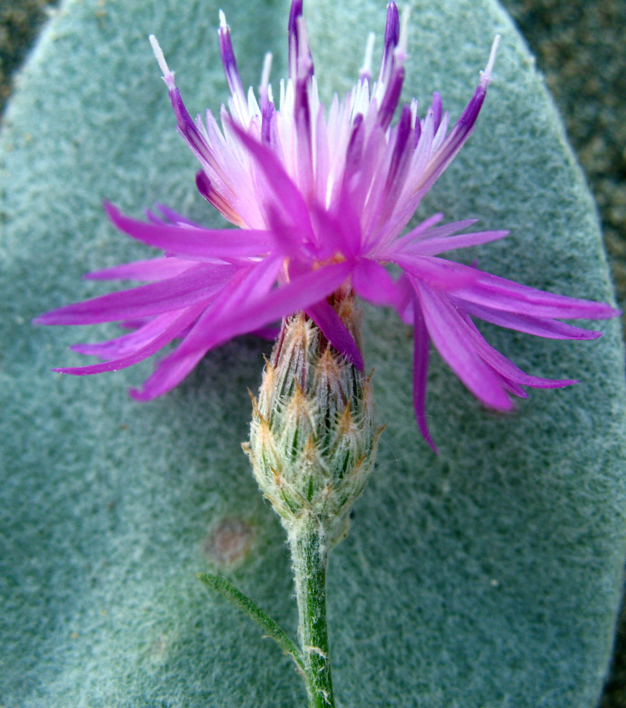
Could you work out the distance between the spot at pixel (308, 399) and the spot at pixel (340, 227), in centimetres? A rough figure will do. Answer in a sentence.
My estimate is 1 cm.
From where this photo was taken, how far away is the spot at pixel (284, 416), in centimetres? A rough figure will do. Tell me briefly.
4 cm or so.
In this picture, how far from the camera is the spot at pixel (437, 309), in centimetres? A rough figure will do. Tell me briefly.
Somewhere near 4 cm.
